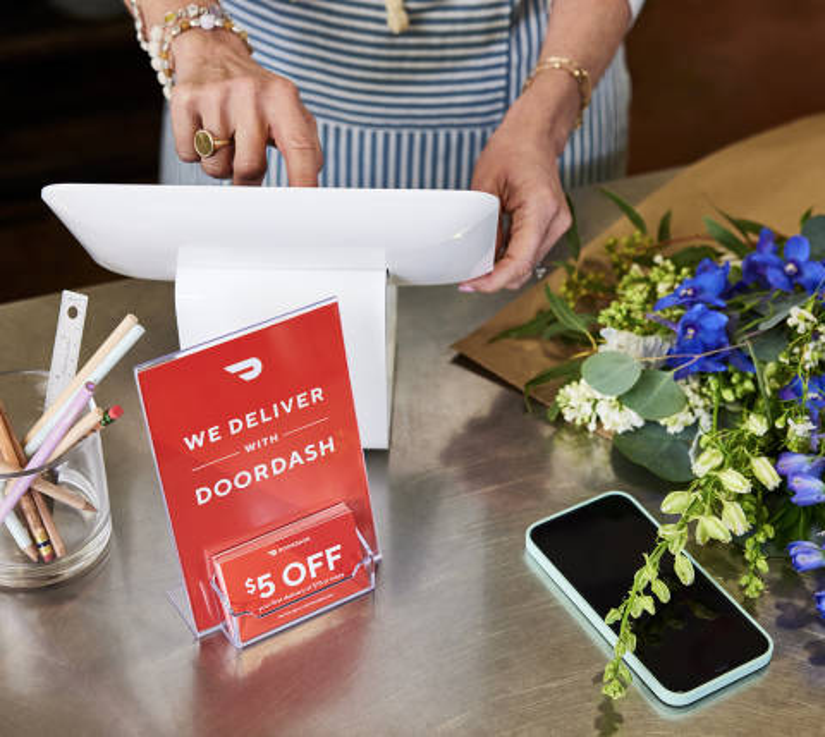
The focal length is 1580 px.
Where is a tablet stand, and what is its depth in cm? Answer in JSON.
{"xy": [291, 287], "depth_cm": 88.8}
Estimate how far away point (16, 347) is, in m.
1.031
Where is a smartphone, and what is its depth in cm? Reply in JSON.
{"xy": [676, 627], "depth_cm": 85.2}
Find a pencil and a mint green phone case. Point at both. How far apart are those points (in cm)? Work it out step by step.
Pencil: pixel (83, 375), depth ~ 83.0 cm
Mint green phone case: pixel (611, 634), depth ~ 85.3 cm
Offset across the image ~ 31.3 cm
Depth offset = 85.3 - 83.0 = 2.3 cm
Total distance = sqrt(offset across the image**2 + depth offset**2) = sqrt(31.3**2 + 2.3**2) = 31.4 cm
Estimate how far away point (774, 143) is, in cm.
122.2
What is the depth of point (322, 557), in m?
0.854
